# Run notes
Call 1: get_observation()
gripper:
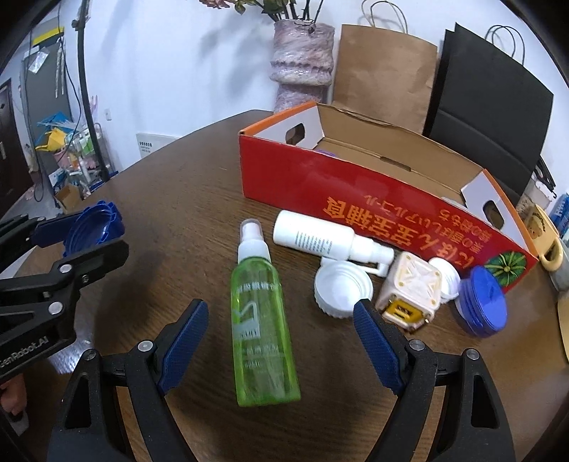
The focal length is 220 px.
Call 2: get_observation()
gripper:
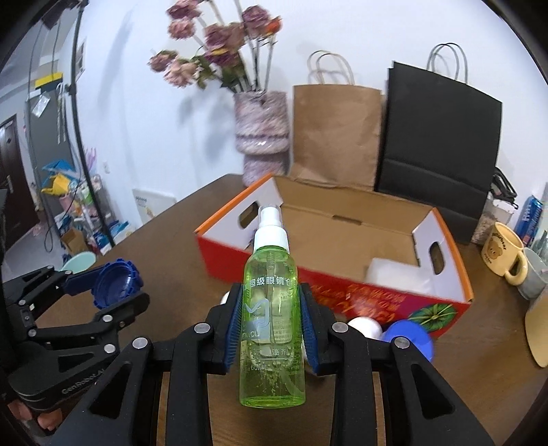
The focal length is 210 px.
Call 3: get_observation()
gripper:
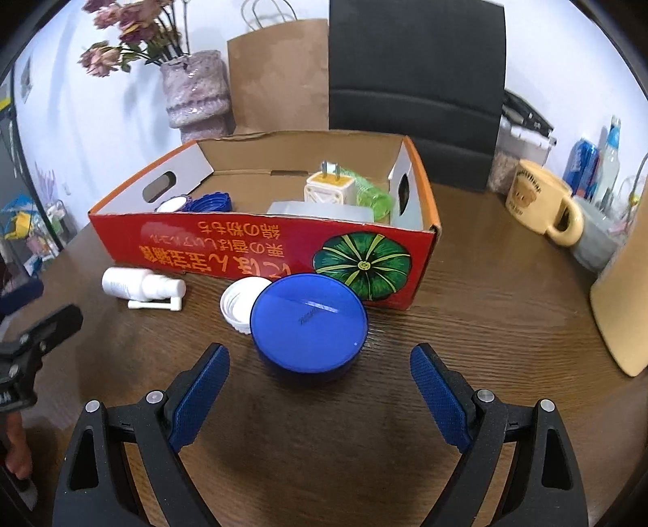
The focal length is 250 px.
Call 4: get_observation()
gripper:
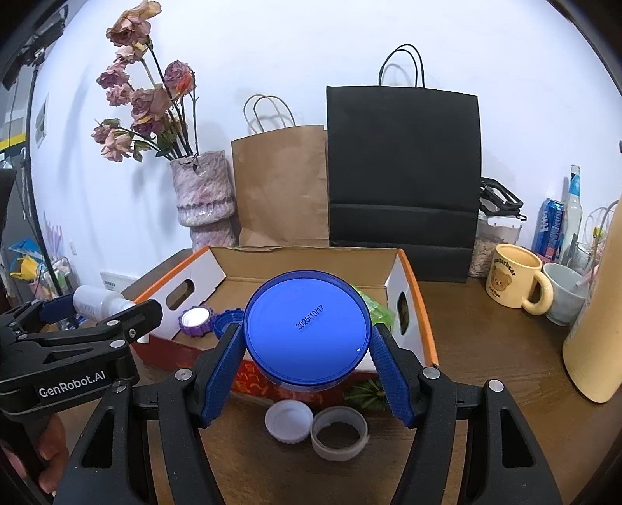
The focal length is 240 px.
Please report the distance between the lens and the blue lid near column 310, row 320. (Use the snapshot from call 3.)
The z-distance from the camera to the blue lid near column 310, row 320 is 133 mm.

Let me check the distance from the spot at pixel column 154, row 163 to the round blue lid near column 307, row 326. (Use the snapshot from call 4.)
From the spot at pixel column 154, row 163 to the round blue lid near column 307, row 326 it is 703 mm.

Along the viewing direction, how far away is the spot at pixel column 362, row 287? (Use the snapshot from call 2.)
The spot at pixel column 362, row 287 lies at roughly 175 mm from the camera.

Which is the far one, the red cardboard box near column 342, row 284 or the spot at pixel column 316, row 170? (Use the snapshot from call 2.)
Of the red cardboard box near column 342, row 284 and the spot at pixel column 316, row 170, the camera is farther from the spot at pixel column 316, row 170.

